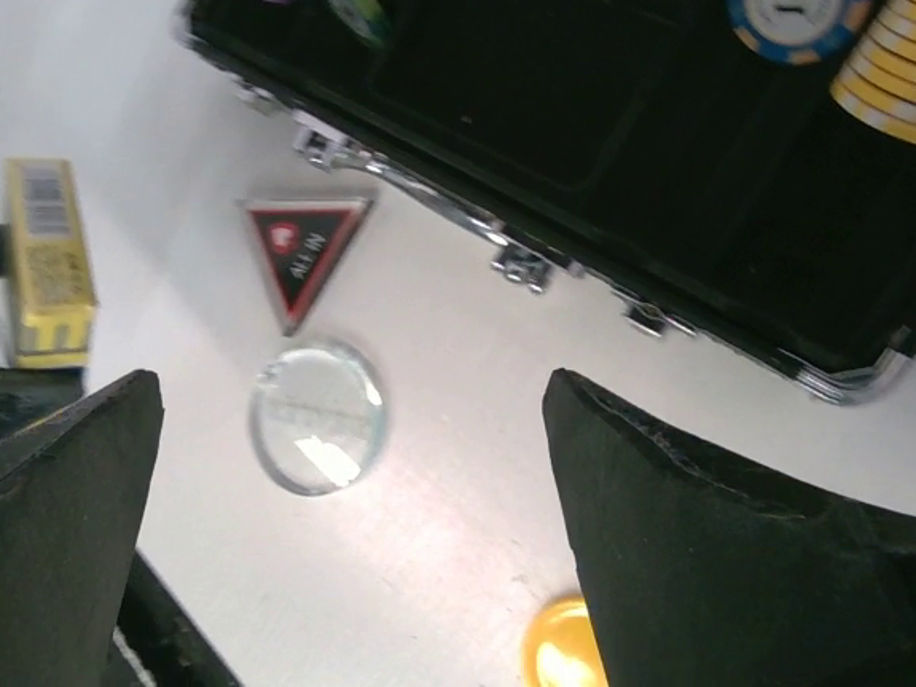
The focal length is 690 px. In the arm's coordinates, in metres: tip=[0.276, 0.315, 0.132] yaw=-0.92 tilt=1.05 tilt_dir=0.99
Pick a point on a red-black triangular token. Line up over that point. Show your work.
Red-black triangular token: at (301, 228)
Where the gripper would land: (524, 369)
Error right in the picture ≈ -0.096 m
Error up in the picture ≈ 0.062 m
Picture right, in the arm's axes = (cos(yaw), sin(yaw)) = (cos(-0.92), sin(-0.92)) = (0.606, -0.796)
Picture up, in the arm's axes = (-sin(yaw), cos(yaw)) = (0.796, 0.606)
Move = error right × picture right + error up × picture up = -0.096 × (0.606, -0.796) + 0.062 × (0.796, 0.606) = (-0.009, 0.114) m
Goal = tip + move = (0.276, 0.315) + (-0.009, 0.114) = (0.267, 0.429) m
Length of the move = √((-0.009)² + 0.114²) = 0.114 m
Lined up already (within 0.02 m)? 0.114 ≥ 0.02, so no
